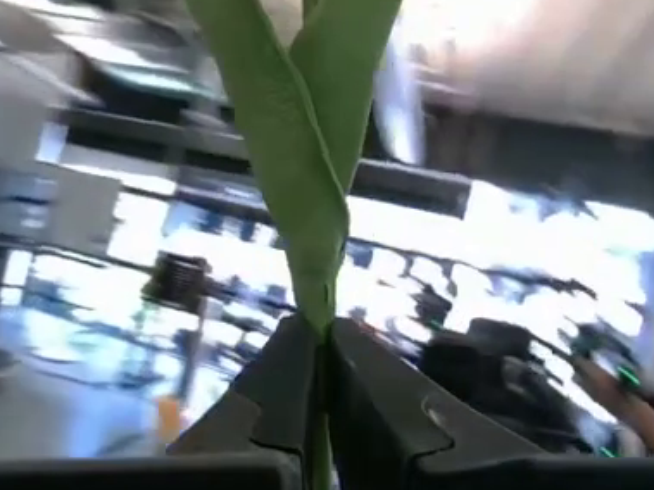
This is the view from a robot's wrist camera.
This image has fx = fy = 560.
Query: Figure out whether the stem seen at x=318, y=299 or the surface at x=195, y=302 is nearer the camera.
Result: The stem seen at x=318, y=299.
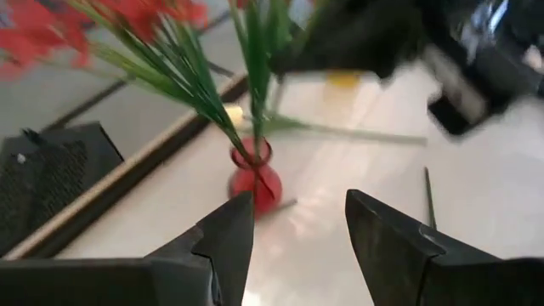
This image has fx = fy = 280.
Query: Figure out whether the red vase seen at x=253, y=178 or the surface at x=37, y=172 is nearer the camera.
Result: The red vase seen at x=253, y=178.
